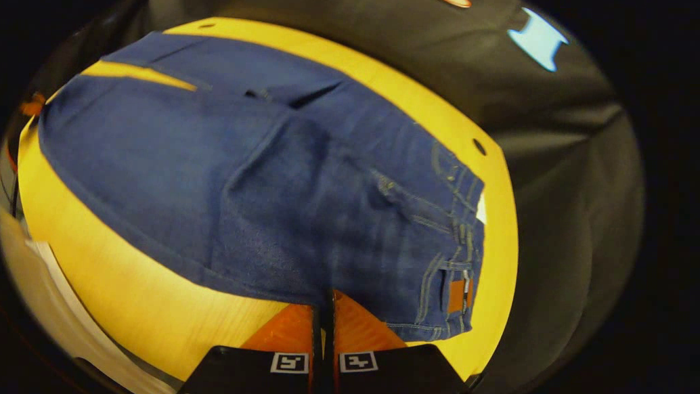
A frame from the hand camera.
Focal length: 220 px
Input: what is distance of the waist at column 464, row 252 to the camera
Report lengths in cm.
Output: 27.1 centimetres.
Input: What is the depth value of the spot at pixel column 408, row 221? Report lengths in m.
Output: 0.246 metres.
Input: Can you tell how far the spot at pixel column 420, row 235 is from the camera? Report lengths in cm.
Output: 24.4 centimetres.
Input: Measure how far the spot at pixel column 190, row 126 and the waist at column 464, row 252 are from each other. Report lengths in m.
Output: 0.379 metres.
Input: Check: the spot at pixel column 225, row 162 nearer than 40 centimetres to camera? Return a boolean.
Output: True
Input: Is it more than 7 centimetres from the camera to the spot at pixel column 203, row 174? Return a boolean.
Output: True
